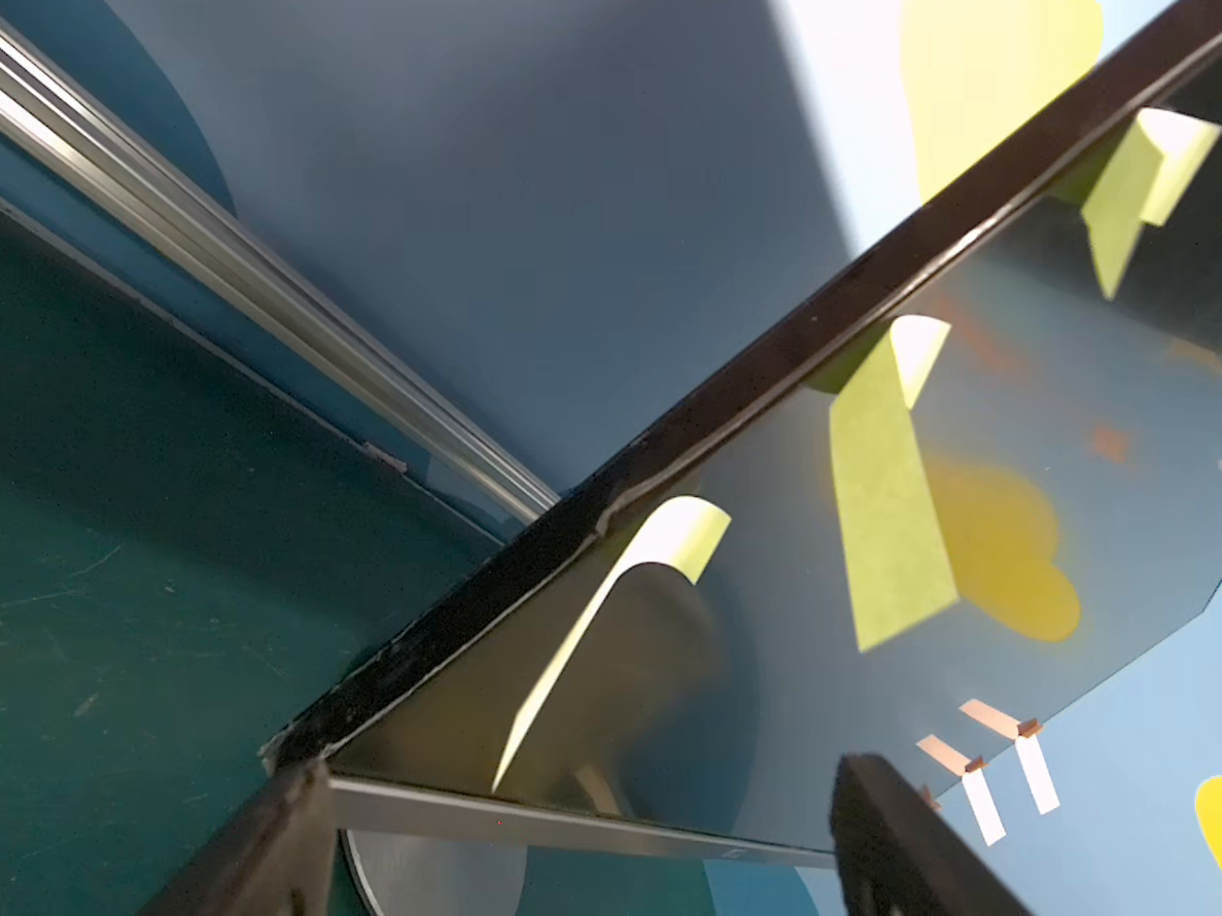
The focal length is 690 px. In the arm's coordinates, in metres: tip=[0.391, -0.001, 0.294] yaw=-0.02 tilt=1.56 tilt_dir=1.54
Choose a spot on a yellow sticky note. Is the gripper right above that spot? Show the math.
Yellow sticky note: pixel (1167, 141)
Where the gripper would land: below the image
Gap right in the image ≈ 0.007 m
Gap up in the image ≈ 0.082 m
Image right, in the arm's axes = (cos(yaw), sin(yaw)) = (cos(-0.02), sin(-0.02)) = (1.000, -0.020)
Image up, in the arm's axes = (-sin(yaw), cos(yaw)) = (0.020, 1.000)
Move = gap right · image right + gap up · image up = 0.007 · (1.000, -0.020) + 0.082 · (0.020, 1.000) = (0.009, 0.082) m
Goal = tip + move = (0.391, -0.001) + (0.009, 0.082) = (0.400, 0.081) m
Distance to move = √(0.009² + 0.082²) = 0.082 m
Lined up (within 0.02 m)? 0.082 ≥ 0.02, so no
